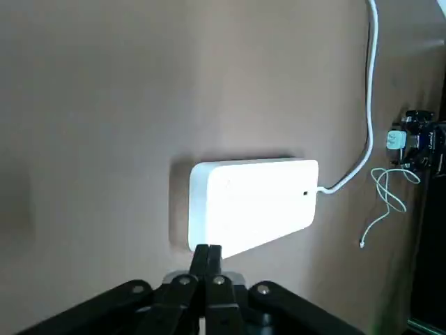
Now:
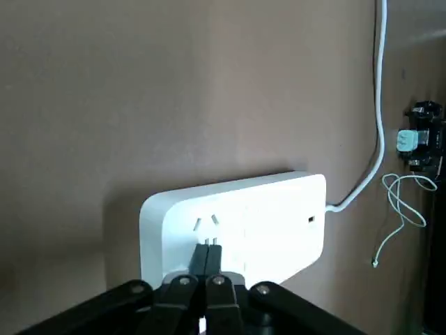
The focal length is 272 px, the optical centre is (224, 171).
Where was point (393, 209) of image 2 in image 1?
[381, 199]
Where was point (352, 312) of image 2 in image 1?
[338, 283]
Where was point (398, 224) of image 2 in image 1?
[385, 211]
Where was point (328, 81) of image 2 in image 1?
[325, 87]
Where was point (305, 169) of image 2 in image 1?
[303, 156]
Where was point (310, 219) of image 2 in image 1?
[305, 193]
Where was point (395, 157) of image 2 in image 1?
[385, 155]
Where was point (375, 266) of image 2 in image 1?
[361, 246]
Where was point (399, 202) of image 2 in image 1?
[387, 193]
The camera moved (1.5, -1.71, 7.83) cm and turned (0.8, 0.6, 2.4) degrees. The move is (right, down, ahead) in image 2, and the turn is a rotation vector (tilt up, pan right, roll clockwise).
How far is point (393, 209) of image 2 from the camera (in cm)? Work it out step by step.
Match in image 1: (381, 199)
Lens distortion: small
With the camera's turn undone = (381, 199) rotated by (-0.8, -0.6, -2.4) degrees = (379, 196)
Shift in x = 379 - 393 = -14 px
Pixels from centre = 379 - 224 = 155 px
Depth = (focal length * move right - pixels from centre * move ahead) / shift = (272 * 1.5 - 155 * 7.83) / (-14) = (408 - 1213.65) / (-14) = -805.65 / (-14) = 57.5 cm
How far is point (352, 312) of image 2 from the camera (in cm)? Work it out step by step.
Match in image 1: (338, 283)
Lens distortion: small
With the camera's turn undone = (338, 283) rotated by (-0.8, -0.6, -2.4) degrees = (340, 282)
Shift in y = 282 - 312 = -30 px
Pixels from centre = 282 - 171 = 111 px
Depth = (focal length * move down - pixels from centre * move ahead) / shift = (272 * (-1.71) - 111 * 7.83) / (-30) = (-465.12 - 869.13) / (-30) = -1334.25 / (-30) = 44.5 cm
